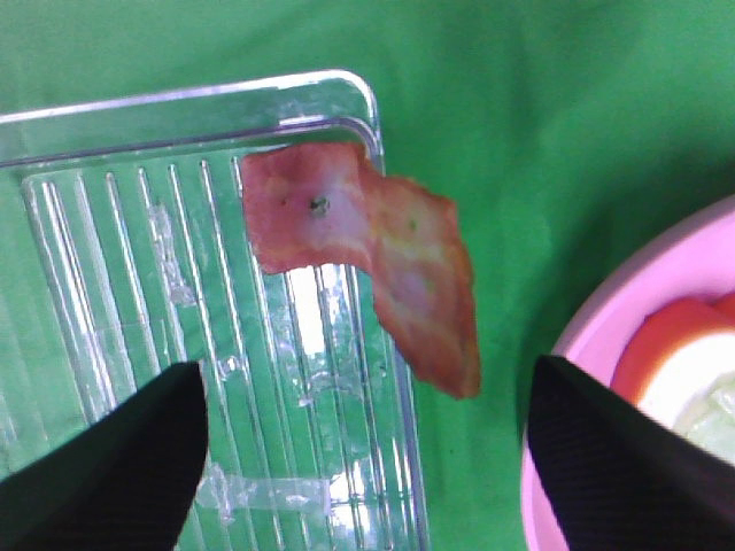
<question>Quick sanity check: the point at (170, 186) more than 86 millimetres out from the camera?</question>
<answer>yes</answer>
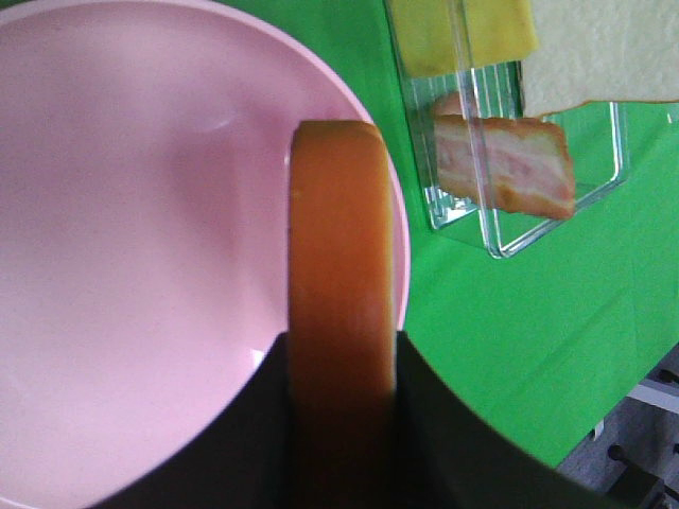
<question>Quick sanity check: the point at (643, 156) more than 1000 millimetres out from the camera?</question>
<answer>no</answer>
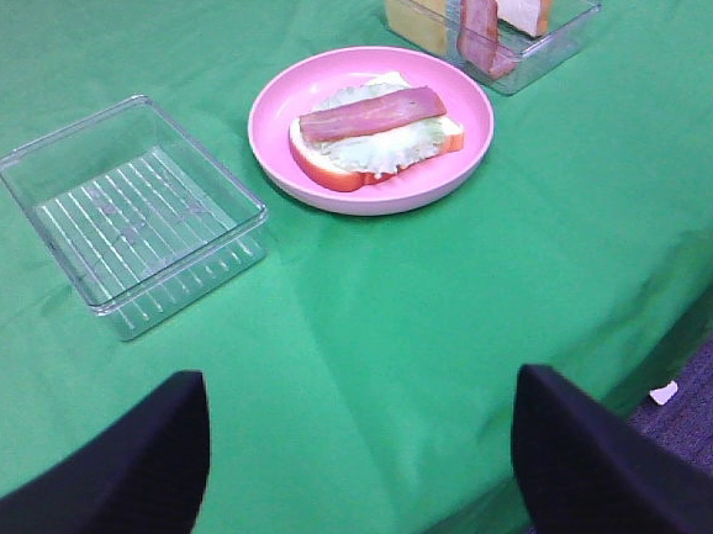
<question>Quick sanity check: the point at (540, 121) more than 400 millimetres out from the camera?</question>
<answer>yes</answer>
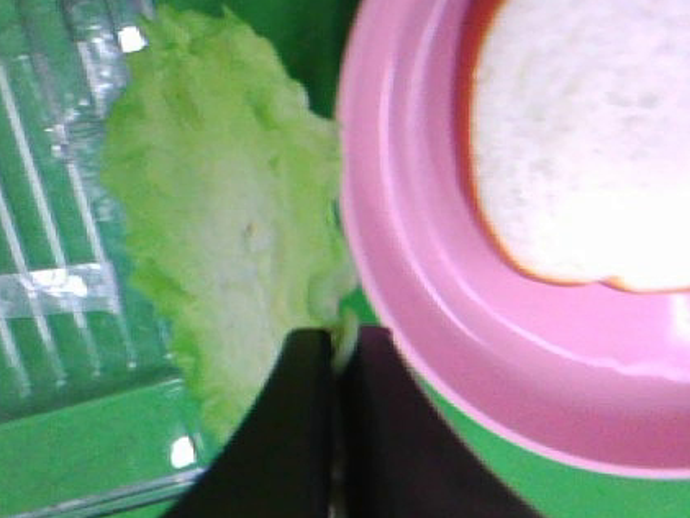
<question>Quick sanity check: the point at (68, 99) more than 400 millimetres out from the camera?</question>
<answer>no</answer>
